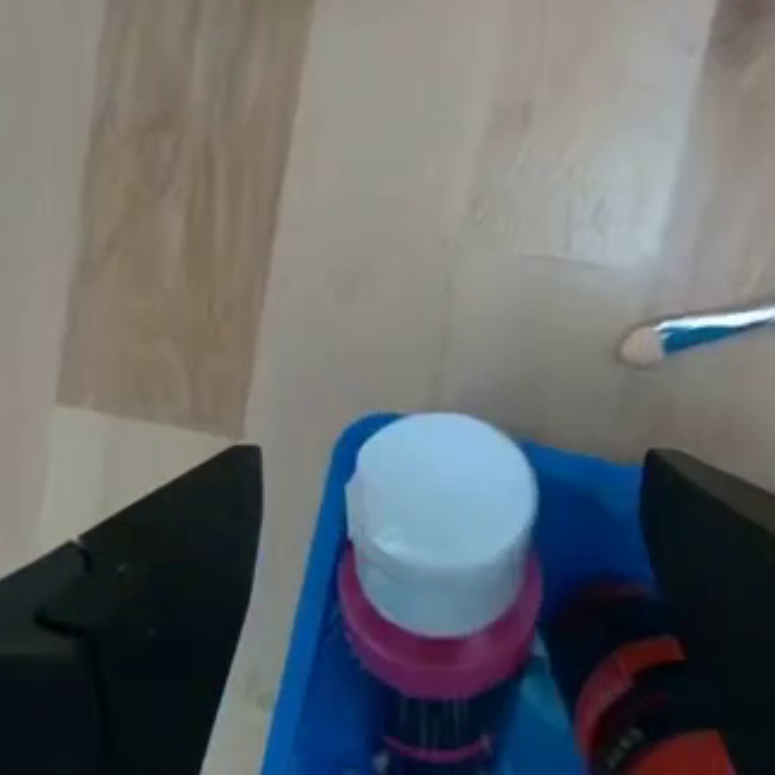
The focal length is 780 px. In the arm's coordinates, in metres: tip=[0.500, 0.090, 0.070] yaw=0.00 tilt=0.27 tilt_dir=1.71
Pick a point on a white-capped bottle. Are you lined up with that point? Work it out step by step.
White-capped bottle: at (439, 571)
Where the gripper would land: (455, 472)
Gap right in the image ≈ -0.003 m
Gap up in the image ≈ -0.012 m
Image right, in the arm's axes = (cos(yaw), sin(yaw)) = (cos(0.00), sin(0.00)) = (1.000, 0.000)
Image up, in the arm's axes = (-sin(yaw), cos(yaw)) = (0.000, 1.000)
Move = gap right × image right + gap up × image up = -0.003 × (1.000, 0.000) + (-0.012) × (0.000, 1.000) = (-0.003, -0.012) m
New position = tip + move = (0.500, 0.090) + (-0.003, -0.012) = (0.497, 0.078) m
Distance to move = √((-0.003)² + (-0.012)²) = 0.012 m
Lined up (within 0.02 m)? 0.012 < 0.02, so yes
